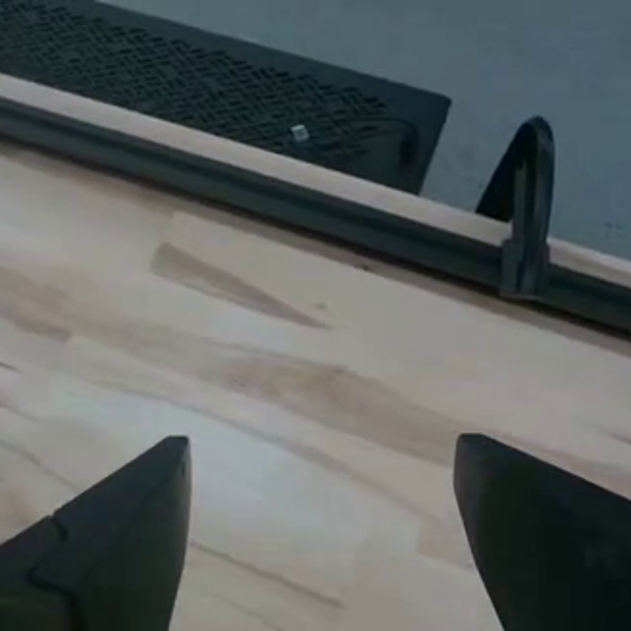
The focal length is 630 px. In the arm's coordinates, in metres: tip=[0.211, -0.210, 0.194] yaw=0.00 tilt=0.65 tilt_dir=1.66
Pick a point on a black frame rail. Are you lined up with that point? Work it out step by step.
Black frame rail: pixel (226, 177)
Where the gripper would land, going straight down: (313, 506)
Offset right in the image ≈ -0.046 m
Offset up in the image ≈ 0.180 m
Image right, in the arm's axes = (cos(yaw), sin(yaw)) = (cos(0.00), sin(0.00)) = (1.000, 0.000)
Image up, in the arm's axes = (-sin(yaw), cos(yaw)) = (0.000, 1.000)
Move = offset right · image right + offset up · image up = -0.046 · (1.000, 0.000) + 0.180 · (0.000, 1.000) = (-0.046, 0.180) m
New position = tip + move = (0.211, -0.210) + (-0.046, 0.180) = (0.165, -0.030) m
Distance to move = √((-0.046)² + 0.180²) = 0.186 m
Lined up (within 0.02 m)? 0.186 ≥ 0.02, so no
